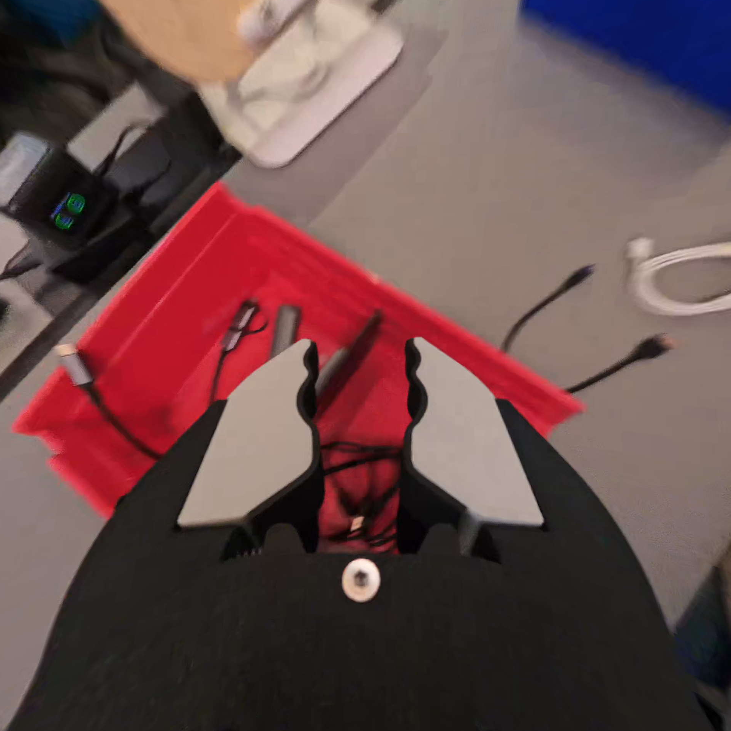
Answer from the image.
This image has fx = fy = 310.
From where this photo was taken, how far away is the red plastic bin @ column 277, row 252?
0.255 meters

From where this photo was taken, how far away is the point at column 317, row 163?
0.339 meters

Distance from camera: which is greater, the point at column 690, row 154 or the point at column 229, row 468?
the point at column 690, row 154

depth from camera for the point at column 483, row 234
0.310 meters

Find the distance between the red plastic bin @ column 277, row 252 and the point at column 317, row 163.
0.155 meters

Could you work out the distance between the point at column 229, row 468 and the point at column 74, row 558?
0.345 meters

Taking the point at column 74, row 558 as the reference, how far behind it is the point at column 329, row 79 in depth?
0.076 meters

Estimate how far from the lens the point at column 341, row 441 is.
0.278 meters

